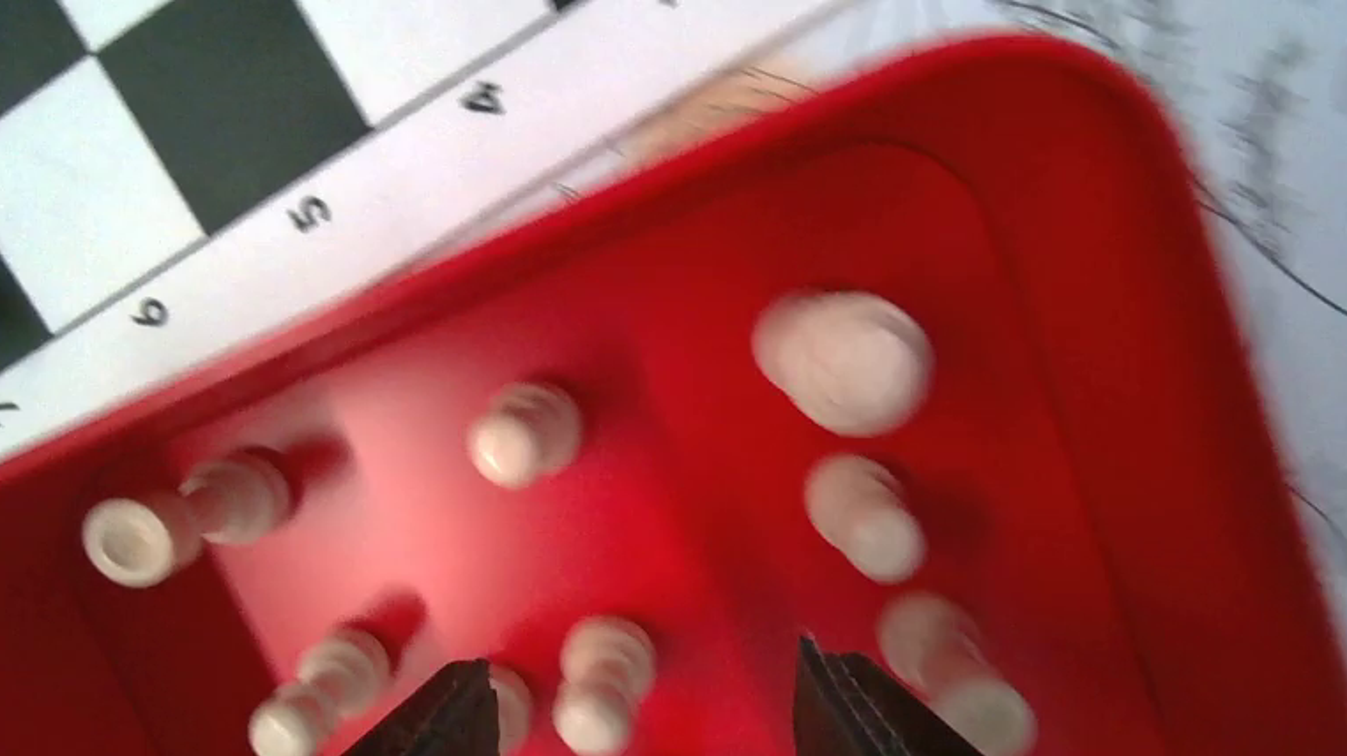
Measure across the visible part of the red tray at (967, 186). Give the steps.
Actual span ≈ 12.9 cm
Opposite edges: (51, 443), (1269, 441)
Apparent span = √((1269 - 51)² + (443 - 441)²) = 1218 px
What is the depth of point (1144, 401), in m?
0.096
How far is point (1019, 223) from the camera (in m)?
0.114
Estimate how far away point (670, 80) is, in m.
0.126
